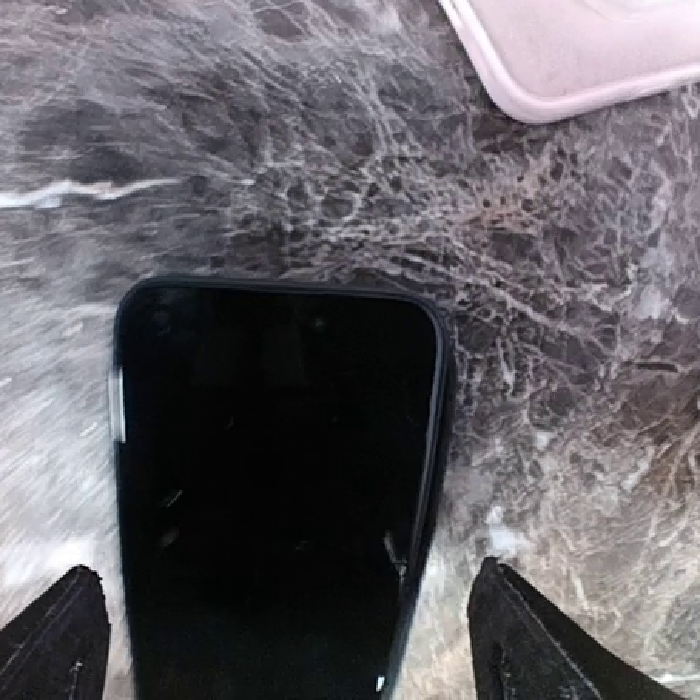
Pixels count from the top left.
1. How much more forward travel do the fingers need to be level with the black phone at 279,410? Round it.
0.04 m.
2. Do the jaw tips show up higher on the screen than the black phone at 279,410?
No.
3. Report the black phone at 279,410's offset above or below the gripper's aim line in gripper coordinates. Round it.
Up by 0.02 m.
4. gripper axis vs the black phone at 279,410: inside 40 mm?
Yes.
